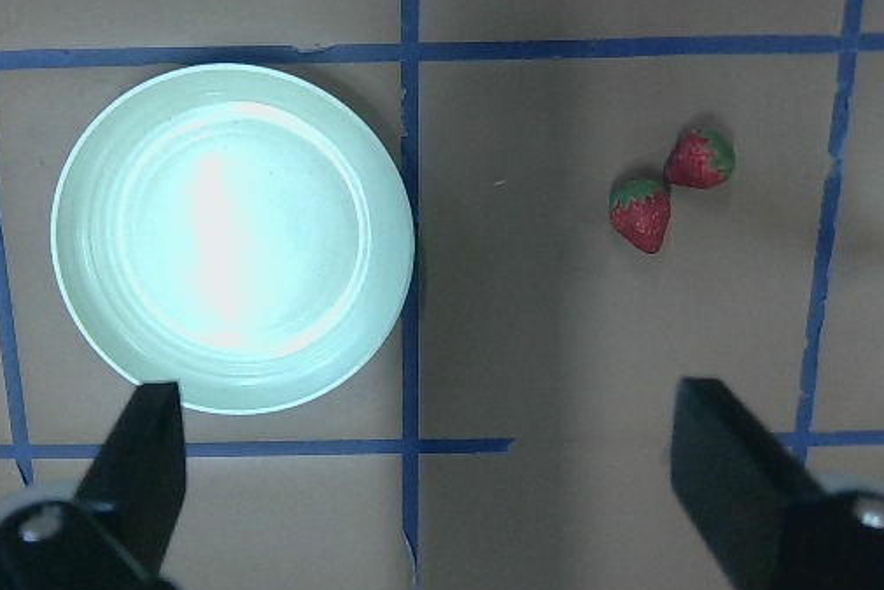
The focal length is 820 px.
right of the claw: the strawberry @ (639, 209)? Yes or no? Yes
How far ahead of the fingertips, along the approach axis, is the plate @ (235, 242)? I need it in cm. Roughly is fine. Around 30 centimetres
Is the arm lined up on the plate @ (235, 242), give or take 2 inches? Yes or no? No
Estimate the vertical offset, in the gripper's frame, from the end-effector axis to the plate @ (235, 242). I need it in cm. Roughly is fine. 5 centimetres down
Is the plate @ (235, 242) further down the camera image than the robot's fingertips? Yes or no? No
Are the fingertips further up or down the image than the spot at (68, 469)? Up
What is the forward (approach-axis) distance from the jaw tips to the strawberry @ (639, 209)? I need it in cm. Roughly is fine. Around 28 centimetres
